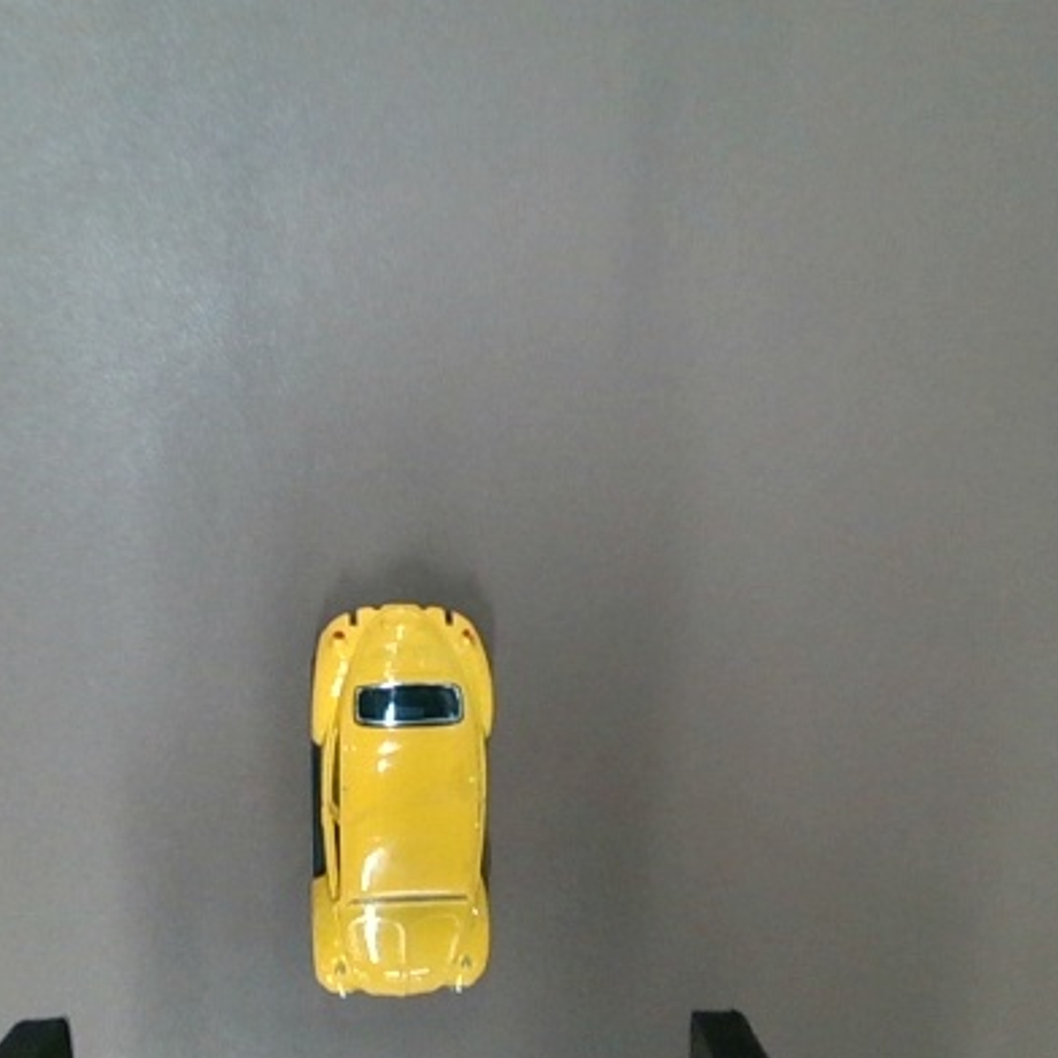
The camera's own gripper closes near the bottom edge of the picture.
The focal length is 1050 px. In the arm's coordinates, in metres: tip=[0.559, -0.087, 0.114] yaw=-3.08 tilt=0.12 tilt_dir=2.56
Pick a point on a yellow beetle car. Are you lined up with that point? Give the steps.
Yellow beetle car: pixel (403, 694)
Where the gripper would land: (368, 816)
Gap right in the image ≈ 0.010 m
Gap up in the image ≈ 0.029 m
Image right, in the arm's axes = (cos(yaw), sin(yaw)) = (cos(-3.08), sin(-3.08)) = (-0.998, -0.062)
Image up, in the arm's axes = (-sin(yaw), cos(yaw)) = (0.062, -0.998)
Move = gap right × image right + gap up × image up = 0.010 × (-0.998, -0.062) + 0.029 × (0.062, -0.998) = (-0.008, -0.030) m
Goal = tip + move = (0.559, -0.087) + (-0.008, -0.030) = (0.551, -0.117) m
Distance to move = √((-0.008)² + (-0.030)²) = 0.031 m
Lined up (within 0.02 m)? 0.031 ≥ 0.02, so no
